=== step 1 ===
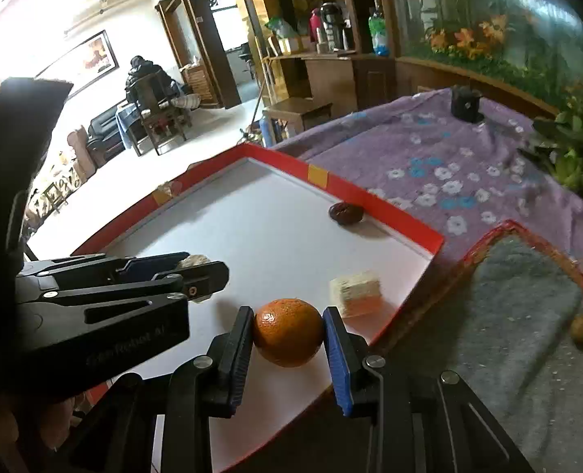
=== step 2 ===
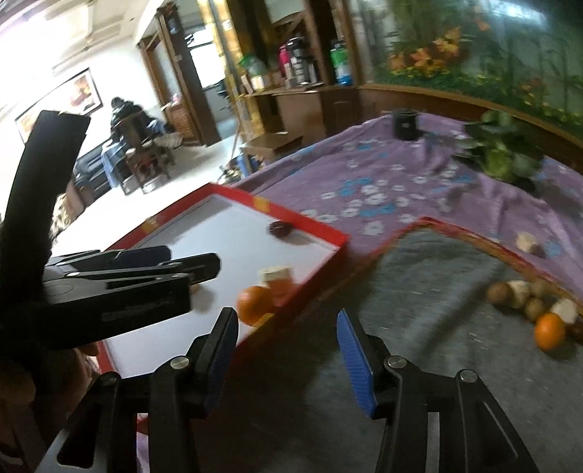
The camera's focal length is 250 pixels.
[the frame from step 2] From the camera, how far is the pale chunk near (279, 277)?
~8.4 inches
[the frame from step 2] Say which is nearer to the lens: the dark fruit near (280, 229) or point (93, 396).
point (93, 396)
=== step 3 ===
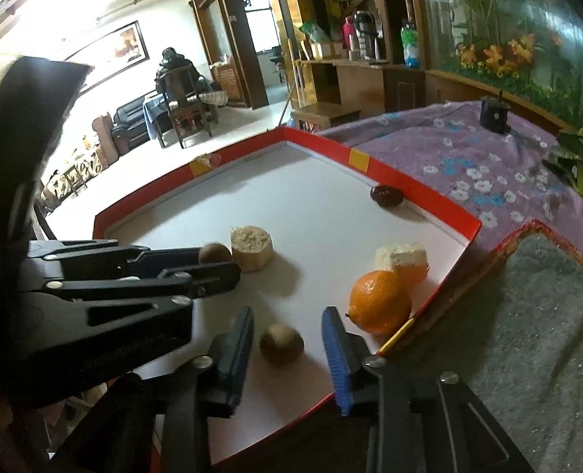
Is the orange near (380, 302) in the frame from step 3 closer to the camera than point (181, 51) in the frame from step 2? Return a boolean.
true
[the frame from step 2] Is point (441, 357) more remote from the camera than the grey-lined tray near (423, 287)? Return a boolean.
false
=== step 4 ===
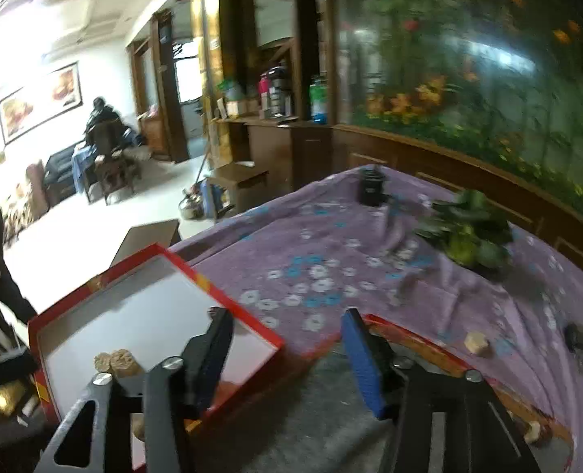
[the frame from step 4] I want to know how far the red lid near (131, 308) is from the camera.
~10.4 inches
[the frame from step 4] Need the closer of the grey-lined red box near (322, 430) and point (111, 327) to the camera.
the grey-lined red box near (322, 430)
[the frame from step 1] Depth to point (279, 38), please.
~55.8 inches
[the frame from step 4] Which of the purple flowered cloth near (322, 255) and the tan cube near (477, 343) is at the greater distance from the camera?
the purple flowered cloth
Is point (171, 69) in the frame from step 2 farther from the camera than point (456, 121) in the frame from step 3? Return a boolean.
true
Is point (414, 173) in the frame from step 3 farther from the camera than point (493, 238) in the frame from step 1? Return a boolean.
true
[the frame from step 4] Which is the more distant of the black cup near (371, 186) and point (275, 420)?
the black cup near (371, 186)
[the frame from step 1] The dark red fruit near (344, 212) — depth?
~8.2 inches
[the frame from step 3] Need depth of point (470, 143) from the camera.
~11.7 inches
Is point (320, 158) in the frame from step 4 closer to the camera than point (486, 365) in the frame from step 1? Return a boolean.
false
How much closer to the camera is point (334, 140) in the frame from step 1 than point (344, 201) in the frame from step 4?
6.7 inches
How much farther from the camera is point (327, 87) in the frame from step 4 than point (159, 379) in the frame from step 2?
46.3 inches
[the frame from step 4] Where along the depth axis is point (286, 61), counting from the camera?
~60.9 inches
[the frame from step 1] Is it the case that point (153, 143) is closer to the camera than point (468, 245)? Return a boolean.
false
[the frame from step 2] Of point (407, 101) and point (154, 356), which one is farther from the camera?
point (407, 101)
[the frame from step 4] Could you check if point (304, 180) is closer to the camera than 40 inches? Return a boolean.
false
